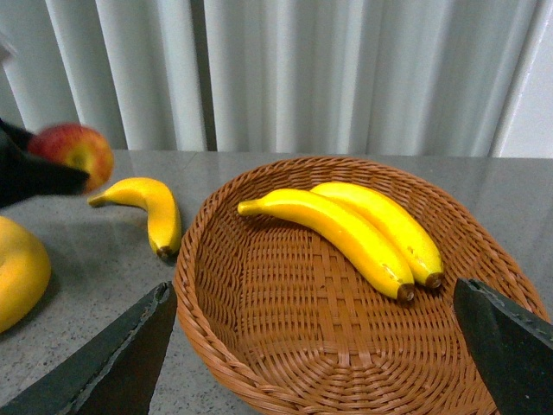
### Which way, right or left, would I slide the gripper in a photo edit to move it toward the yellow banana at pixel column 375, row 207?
right

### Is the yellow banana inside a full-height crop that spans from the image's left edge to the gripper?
no

